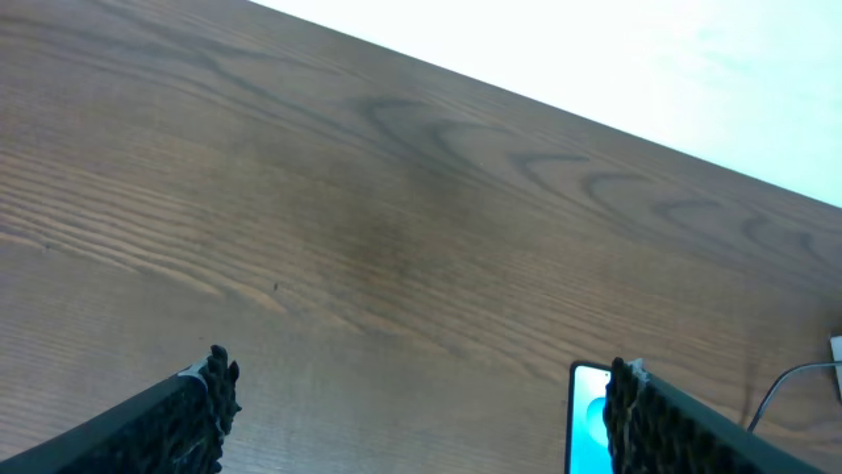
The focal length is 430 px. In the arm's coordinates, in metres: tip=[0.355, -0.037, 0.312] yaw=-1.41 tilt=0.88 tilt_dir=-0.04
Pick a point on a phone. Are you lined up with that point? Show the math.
Phone: pixel (588, 394)
Going straight down, the gripper lands at: (337, 411)
Error right in the image ≈ 0.249 m
Error up in the image ≈ 0.019 m
Image right, in the arm's axes = (cos(yaw), sin(yaw)) = (cos(-1.41), sin(-1.41)) = (0.160, -0.987)
Image up, in the arm's axes = (-sin(yaw), cos(yaw)) = (0.987, 0.160)
Move = error right × image right + error up × image up = 0.249 × (0.160, -0.987) + 0.019 × (0.987, 0.160) = (0.059, -0.243) m
Target = tip + move = (0.355, -0.037) + (0.059, -0.243) = (0.414, -0.280) m
Distance to move = √(0.059² + (-0.243)²) = 0.250 m
Lined up (within 0.02 m)? 0.250 ≥ 0.02, so no
